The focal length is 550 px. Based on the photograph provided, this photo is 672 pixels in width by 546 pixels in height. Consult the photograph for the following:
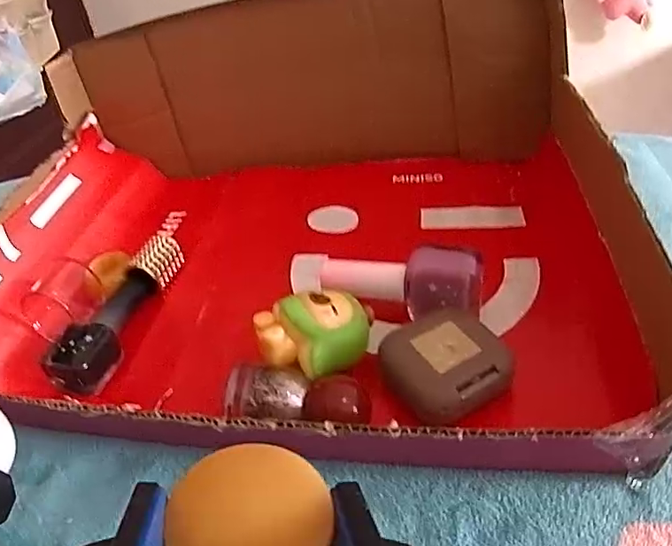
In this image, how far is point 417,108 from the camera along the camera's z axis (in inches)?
14.67

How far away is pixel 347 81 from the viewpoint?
0.369 m

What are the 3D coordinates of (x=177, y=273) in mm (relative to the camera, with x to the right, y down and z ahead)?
(-96, -1, 320)

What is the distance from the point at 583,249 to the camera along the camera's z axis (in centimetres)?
26.5

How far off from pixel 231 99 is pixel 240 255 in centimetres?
13.8

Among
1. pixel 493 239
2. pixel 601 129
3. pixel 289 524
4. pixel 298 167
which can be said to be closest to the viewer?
pixel 289 524

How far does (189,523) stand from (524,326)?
0.642 feet

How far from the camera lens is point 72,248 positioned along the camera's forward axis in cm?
33.6

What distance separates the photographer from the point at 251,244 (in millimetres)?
334

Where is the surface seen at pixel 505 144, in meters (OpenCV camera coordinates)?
(0.123, -0.095, 0.373)

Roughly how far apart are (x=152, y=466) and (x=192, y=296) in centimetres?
11.0

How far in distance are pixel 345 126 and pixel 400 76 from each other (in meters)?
0.057

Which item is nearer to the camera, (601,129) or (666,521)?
(666,521)

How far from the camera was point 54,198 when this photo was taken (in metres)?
0.356

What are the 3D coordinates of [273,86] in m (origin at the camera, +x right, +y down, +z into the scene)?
(-0.041, -0.137, 0.378)

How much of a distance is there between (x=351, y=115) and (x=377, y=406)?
235mm

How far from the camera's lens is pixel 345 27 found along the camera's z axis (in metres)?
0.345

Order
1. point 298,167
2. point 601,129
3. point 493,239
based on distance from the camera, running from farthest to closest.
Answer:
1. point 298,167
2. point 493,239
3. point 601,129

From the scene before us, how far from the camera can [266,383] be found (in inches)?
8.13

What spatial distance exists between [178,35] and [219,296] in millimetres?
207

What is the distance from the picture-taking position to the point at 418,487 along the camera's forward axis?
0.630ft

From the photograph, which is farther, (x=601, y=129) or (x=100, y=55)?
(x=100, y=55)

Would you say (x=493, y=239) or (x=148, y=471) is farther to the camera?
(x=493, y=239)
